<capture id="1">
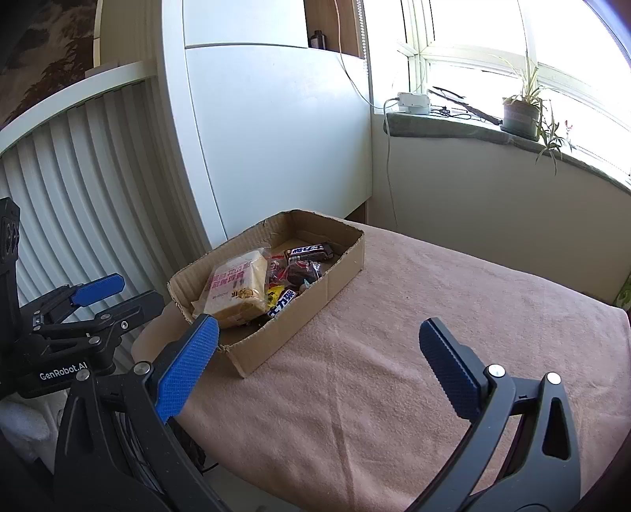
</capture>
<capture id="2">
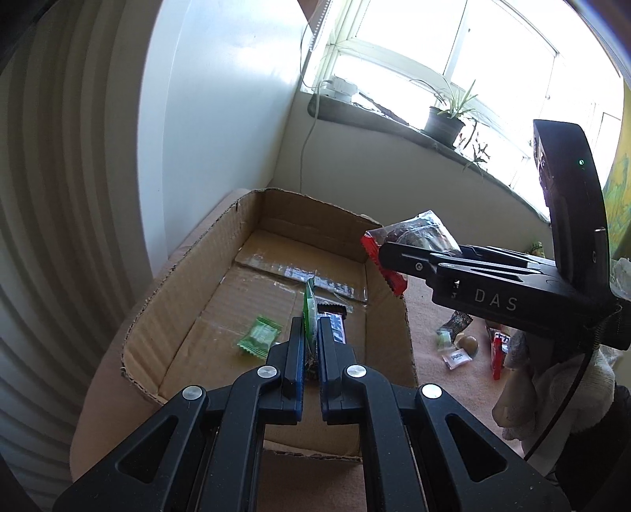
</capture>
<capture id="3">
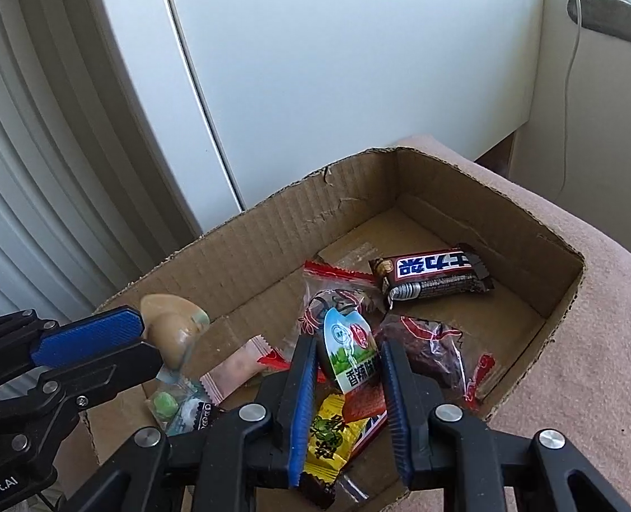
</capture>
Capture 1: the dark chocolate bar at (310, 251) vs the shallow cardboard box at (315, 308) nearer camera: The shallow cardboard box.
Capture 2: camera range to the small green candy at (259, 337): 0.18 meters.
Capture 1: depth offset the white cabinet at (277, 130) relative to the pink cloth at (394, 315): 0.16 meters.
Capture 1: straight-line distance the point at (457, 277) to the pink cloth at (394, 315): 0.13 meters.
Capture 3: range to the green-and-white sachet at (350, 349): 0.10 meters.
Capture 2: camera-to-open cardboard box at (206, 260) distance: 0.19 meters.
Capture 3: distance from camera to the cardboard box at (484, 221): 0.20 meters.
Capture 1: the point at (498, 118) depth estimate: 0.72 meters.
